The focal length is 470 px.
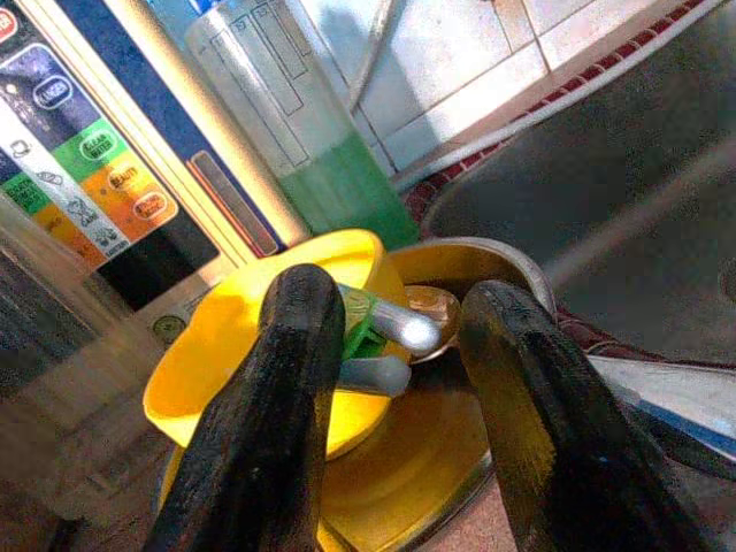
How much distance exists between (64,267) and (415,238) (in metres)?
0.196

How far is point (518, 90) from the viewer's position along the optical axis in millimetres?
471

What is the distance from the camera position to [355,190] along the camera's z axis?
275mm

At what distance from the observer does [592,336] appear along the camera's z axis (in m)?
0.170

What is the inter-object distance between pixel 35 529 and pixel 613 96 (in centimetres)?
49.1

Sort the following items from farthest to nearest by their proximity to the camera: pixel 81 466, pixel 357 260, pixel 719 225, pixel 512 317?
pixel 719 225 → pixel 81 466 → pixel 357 260 → pixel 512 317

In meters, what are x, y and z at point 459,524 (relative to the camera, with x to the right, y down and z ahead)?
(0.022, 0.065, 0.118)

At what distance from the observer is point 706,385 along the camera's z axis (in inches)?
4.84

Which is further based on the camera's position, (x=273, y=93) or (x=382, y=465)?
(x=273, y=93)

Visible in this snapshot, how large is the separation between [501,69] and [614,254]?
212 millimetres

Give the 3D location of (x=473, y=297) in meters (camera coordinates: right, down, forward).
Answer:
(0.021, 0.005, 0.099)

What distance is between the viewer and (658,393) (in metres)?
0.128

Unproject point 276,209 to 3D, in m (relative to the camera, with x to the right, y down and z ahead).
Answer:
(-0.056, -0.037, 0.272)

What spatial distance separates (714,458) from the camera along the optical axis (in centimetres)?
10.9

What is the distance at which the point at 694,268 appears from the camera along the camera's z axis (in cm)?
37.5

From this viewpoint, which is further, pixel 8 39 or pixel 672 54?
pixel 672 54

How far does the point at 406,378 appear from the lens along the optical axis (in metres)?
0.111

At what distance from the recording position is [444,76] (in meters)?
0.450

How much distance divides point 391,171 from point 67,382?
0.331 m

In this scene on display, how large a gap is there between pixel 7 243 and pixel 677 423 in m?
0.255

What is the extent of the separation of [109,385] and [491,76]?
42.4 cm

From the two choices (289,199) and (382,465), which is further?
(289,199)

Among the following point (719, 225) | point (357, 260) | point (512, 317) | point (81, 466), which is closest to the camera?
point (512, 317)
